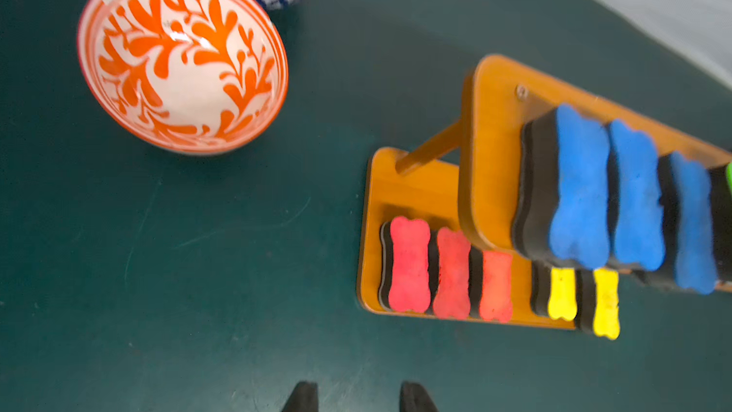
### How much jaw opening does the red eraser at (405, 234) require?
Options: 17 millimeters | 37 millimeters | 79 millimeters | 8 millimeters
37 millimeters

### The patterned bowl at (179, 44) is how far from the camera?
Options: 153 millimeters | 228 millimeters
228 millimeters

